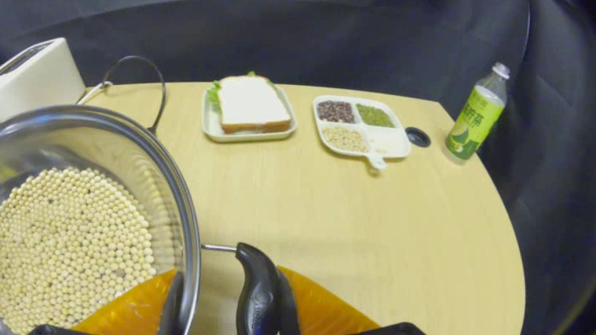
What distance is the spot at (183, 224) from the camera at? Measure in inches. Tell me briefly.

The spot at (183, 224) sits 5.0 in from the camera.

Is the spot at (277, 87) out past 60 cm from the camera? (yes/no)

No.

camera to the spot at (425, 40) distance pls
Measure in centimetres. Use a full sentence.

Looking through the camera, the spot at (425, 40) is about 59.6 cm away.

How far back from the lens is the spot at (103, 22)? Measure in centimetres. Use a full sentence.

The distance from the camera to the spot at (103, 22) is 41.5 cm.

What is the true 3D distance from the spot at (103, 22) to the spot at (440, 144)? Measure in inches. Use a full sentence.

The actual distance between the spot at (103, 22) and the spot at (440, 144) is close to 30.8 in.

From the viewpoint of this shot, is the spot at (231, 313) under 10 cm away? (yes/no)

No.

